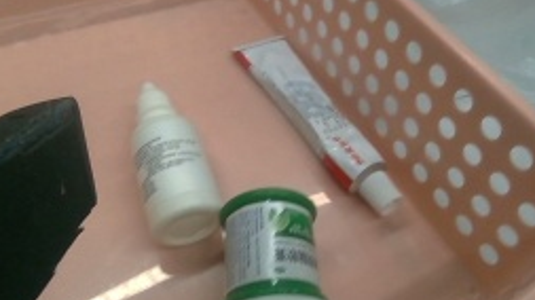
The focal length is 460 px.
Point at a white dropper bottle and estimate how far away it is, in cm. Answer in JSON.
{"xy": [168, 174], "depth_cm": 18.4}
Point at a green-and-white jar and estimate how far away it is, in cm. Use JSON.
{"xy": [271, 273], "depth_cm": 15.6}
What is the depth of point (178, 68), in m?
0.26
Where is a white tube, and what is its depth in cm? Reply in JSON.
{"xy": [320, 121], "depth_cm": 22.8}
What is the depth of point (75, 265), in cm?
18.6
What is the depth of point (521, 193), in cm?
16.4
